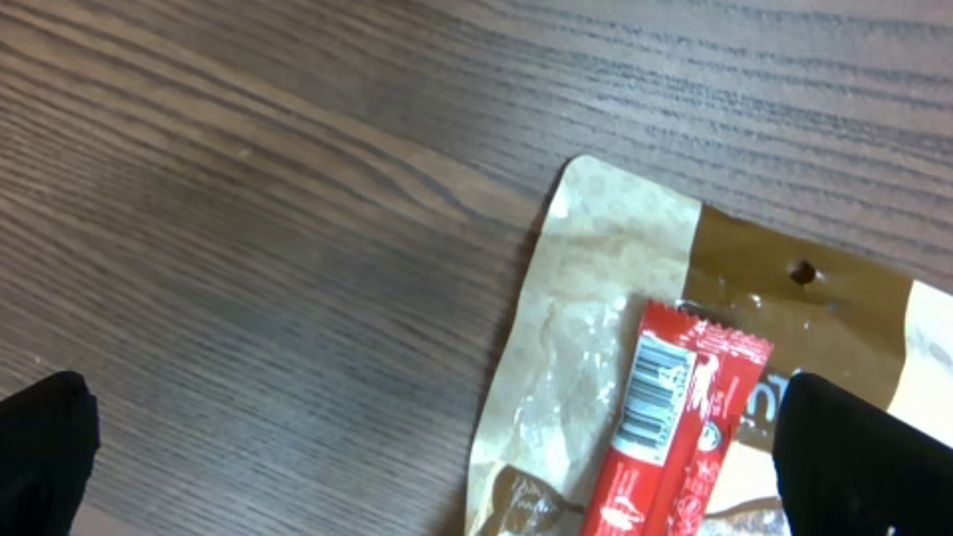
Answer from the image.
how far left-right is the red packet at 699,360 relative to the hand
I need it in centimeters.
Right 7.3 centimeters
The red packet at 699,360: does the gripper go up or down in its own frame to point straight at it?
Down
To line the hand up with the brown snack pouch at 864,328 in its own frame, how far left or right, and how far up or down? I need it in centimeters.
Right 13.0 centimeters, down 5.0 centimeters
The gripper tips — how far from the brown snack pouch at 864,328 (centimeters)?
16.1 centimeters
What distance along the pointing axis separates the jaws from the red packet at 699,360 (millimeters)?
63 millimeters
